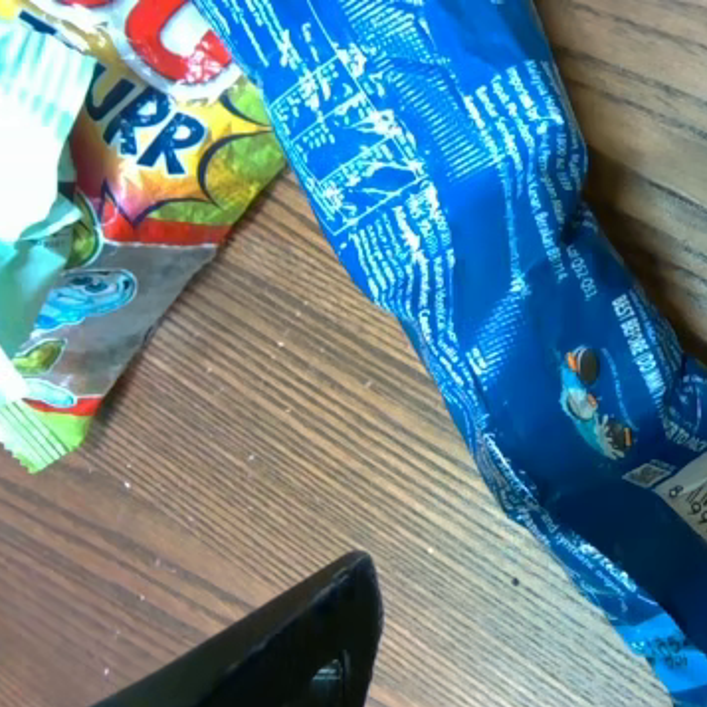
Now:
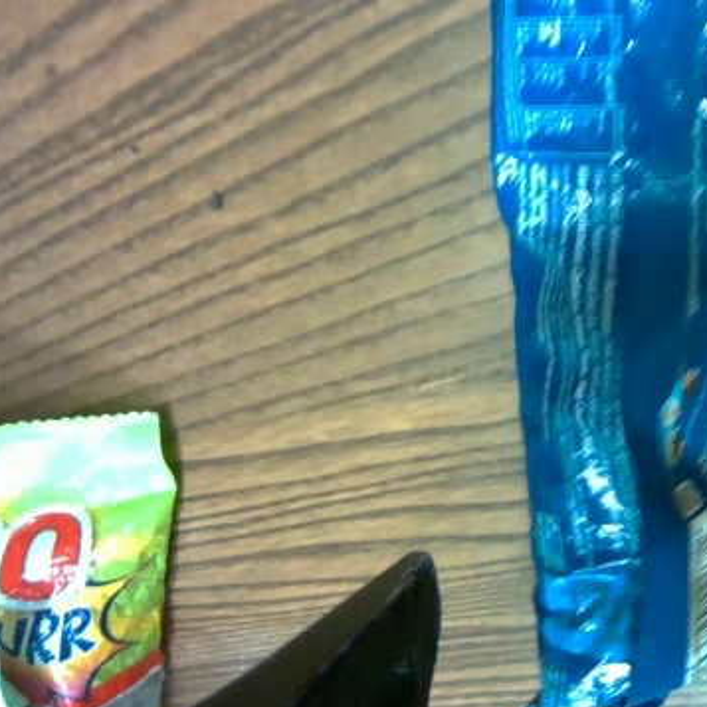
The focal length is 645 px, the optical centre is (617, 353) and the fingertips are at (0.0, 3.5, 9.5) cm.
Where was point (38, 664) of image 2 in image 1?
[113, 147]
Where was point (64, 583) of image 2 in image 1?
[198, 78]
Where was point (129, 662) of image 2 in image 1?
[196, 219]
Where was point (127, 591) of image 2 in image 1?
[251, 142]
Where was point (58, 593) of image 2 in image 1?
[186, 84]
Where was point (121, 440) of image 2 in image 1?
out of view
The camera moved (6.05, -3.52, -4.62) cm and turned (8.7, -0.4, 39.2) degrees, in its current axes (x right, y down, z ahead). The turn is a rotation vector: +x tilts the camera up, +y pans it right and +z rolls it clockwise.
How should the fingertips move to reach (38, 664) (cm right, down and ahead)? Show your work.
In image 1: (113, 147)
Lens distortion: small
Corrected for the turn = (113, 147) rotated by (-8.7, 0.4, -39.2) degrees = (133, 602)
Shift in x = 133 − 38 = 95 px
Pixels from centre = 133 − 617 = -484 px
Depth = (focal length × move right − pixels from centre × move ahead) / shift = (645 × 6.05 − (-484) × (-4.62)) / 95 = (3902.25 − 2236.08) / 95 = 1666.17 / 95 = 17.5 cm
Right of the camera ≈ -15.9 cm
Down from the camera ≈ 8.5 cm
Offset = (right, down, depth) − fingertips = (-15.9, 8.5, 17.5) − (0.0, 3.5, 9.5) = (-15.9, 5.0, 8.0) cm
Between the fingers? no
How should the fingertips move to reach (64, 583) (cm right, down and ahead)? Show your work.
In image 1: (198, 78)
Lens distortion: small
Corrected for the turn = (198, 78) rotated by (-8.7, 0.4, -39.2) degrees = (165, 492)
Shift in x = 165 − 64 = 101 px
Pixels from centre = 165 − 617 = -452 px
Depth = (focal length × move right − pixels from centre × move ahead) / shift = (645 × 6.05 − (-452) × (-4.62)) / 101 = (3902.25 − 2088.24) / 101 = 1814.01 / 101 = 18.0 cm
Right of the camera ≈ -15.7 cm
Down from the camera ≈ 6.5 cm
Offset = (right, down, depth) − fingertips = (-15.7, 6.5, 18.0) − (0.0, 3.5, 9.5) = (-15.7, 3.0, 8.5) cm
Between the fingers? no
